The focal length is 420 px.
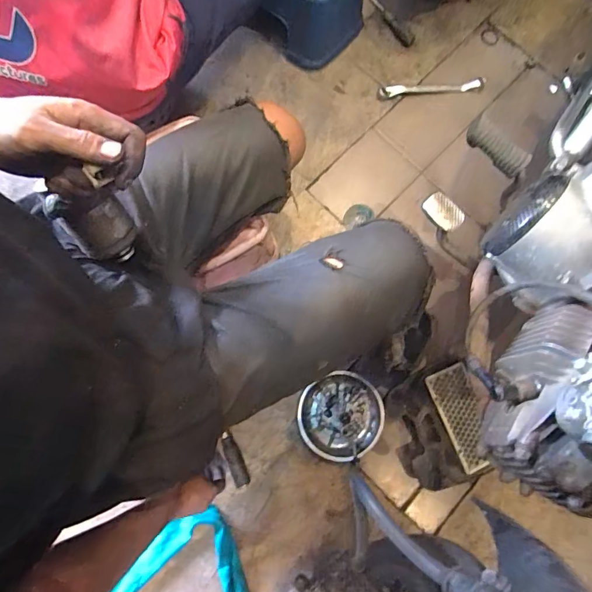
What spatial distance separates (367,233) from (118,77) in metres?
0.392

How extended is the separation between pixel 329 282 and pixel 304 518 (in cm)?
50.1

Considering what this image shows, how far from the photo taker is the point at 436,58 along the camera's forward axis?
0.936 m

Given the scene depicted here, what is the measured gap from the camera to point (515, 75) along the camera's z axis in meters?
0.924

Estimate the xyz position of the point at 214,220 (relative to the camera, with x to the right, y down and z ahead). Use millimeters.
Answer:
(-103, -96, 527)

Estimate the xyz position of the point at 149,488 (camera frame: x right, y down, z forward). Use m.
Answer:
(-0.146, 0.192, 0.414)

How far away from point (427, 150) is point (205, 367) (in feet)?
2.374

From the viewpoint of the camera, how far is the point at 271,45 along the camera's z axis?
928 millimetres

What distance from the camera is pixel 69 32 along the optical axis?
0.503m

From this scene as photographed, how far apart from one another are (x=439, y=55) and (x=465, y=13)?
13.2cm

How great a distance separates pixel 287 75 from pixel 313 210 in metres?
0.315

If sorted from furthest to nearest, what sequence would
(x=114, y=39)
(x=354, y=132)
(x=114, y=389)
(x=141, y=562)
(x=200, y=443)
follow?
(x=354, y=132), (x=141, y=562), (x=114, y=39), (x=200, y=443), (x=114, y=389)

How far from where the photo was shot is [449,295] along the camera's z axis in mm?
836

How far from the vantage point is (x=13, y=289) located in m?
0.262

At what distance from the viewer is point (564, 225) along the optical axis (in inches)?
18.54

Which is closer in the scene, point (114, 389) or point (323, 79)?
point (114, 389)

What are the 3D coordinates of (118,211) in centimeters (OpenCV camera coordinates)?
(-19.0, -9.1, 44.6)

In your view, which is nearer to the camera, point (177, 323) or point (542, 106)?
point (177, 323)

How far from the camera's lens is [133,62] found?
1.780ft

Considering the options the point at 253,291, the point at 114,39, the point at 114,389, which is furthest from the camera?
the point at 114,39

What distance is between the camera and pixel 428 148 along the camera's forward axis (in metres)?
0.902

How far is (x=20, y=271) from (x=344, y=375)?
0.582 metres

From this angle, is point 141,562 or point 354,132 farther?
point 354,132
